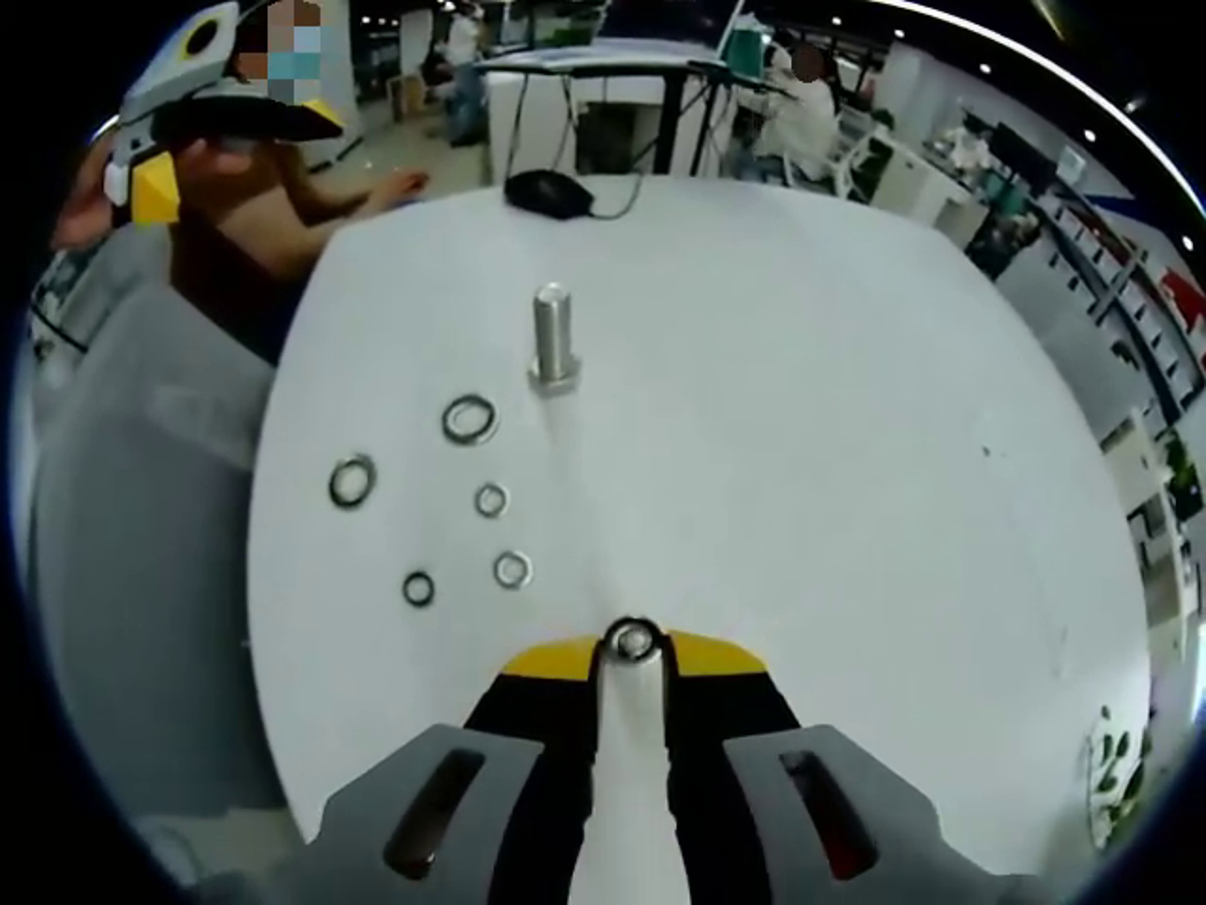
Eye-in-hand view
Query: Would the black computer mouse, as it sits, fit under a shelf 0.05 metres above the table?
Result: Yes
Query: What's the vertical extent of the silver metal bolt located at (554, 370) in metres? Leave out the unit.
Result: 0.067
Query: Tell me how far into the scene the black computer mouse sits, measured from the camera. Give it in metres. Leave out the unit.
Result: 0.341
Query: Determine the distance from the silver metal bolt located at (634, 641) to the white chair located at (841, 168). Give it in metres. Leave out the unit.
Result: 2.125
